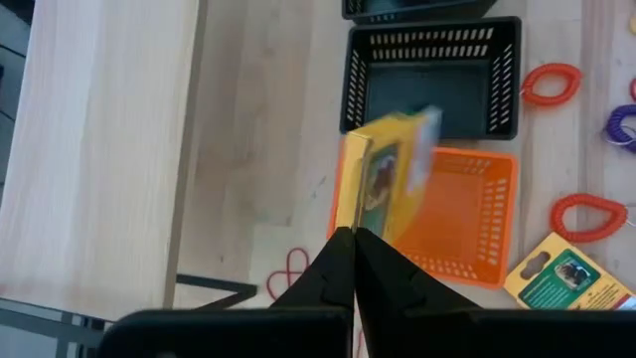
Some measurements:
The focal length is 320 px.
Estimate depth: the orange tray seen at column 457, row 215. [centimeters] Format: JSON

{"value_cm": 32.4}

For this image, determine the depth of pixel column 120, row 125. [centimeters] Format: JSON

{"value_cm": 26.8}

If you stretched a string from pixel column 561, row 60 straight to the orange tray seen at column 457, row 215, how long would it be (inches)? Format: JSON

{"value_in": 7.3}

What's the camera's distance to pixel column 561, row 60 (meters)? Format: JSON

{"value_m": 0.316}

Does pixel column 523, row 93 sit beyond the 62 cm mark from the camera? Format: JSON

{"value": false}

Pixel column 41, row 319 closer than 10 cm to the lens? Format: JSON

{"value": false}

